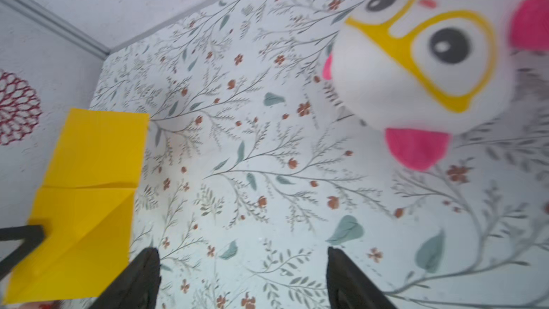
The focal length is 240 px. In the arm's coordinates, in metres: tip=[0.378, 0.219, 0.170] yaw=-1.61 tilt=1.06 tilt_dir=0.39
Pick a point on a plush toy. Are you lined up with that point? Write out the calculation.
Plush toy: at (419, 69)
Spot straight below the gripper: (345, 254)
Error right in the image: about 0.083 m
Error up in the image: about 0.098 m
Image right, in the arm's axes = (cos(yaw), sin(yaw)) = (cos(-1.61), sin(-1.61)) = (-0.039, -0.999)
Image up, in the arm's axes = (-sin(yaw), cos(yaw)) = (0.999, -0.039)
Move = error right * image right + error up * image up = 0.083 * (-0.039, -0.999) + 0.098 * (0.999, -0.039) = (0.095, -0.087) m
New position = tip + move = (0.378, 0.219) + (0.095, -0.087) = (0.473, 0.132) m
Distance to move = sqrt(0.095^2 + (-0.087)^2) = 0.129 m
Lined up (within 0.02 m)? 0.129 >= 0.02, so no
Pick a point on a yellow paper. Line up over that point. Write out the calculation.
Yellow paper: at (81, 210)
Spot straight below the gripper: (345, 254)
Error right in the image: about -0.228 m
Error up in the image: about 0.041 m
Image right, in the arm's axes = (cos(yaw), sin(yaw)) = (cos(-1.61), sin(-1.61)) = (-0.039, -0.999)
Image up, in the arm's axes = (-sin(yaw), cos(yaw)) = (0.999, -0.039)
Move = error right * image right + error up * image up = -0.228 * (-0.039, -0.999) + 0.041 * (0.999, -0.039) = (0.050, 0.226) m
New position = tip + move = (0.378, 0.219) + (0.050, 0.226) = (0.428, 0.445) m
Distance to move = sqrt(0.050^2 + 0.226^2) = 0.231 m
Lined up before the move (within 0.02 m)? 0.231 >= 0.02, so no
